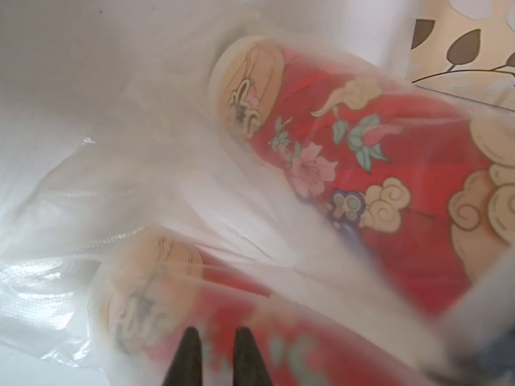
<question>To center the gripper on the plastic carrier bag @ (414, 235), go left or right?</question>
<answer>Right.</answer>
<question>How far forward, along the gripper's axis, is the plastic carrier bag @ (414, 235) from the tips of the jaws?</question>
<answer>1.7 cm.</answer>
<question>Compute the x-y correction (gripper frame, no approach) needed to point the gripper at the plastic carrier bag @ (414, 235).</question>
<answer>Right: 6.5 cm, up: 2.6 cm.</answer>
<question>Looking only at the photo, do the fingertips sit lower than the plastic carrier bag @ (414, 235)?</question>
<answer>Yes.</answer>
